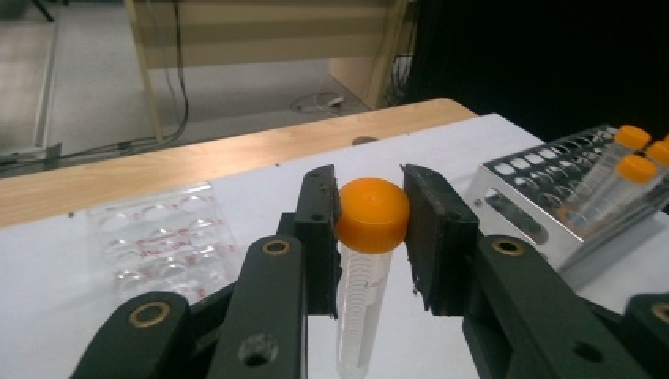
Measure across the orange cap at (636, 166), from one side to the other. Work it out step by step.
Physical size ≈ 1.8 cm
Opposite edges: (630, 180), (641, 158)
Size in pixels = √((641 - 630)² + (180 - 158)²) = 25 px
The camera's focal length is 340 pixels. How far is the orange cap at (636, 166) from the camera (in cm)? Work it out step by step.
Depth = focal length × physical size / size in pixels = 340 × 1.8 / 25 = 24.5 cm
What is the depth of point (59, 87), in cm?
178.0
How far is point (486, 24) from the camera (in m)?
1.211
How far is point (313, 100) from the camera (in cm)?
203.9
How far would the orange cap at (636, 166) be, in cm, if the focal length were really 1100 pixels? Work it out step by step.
Depth = focal length × physical size / size in pixels = 1100 × 1.8 / 25 = 79.2 cm
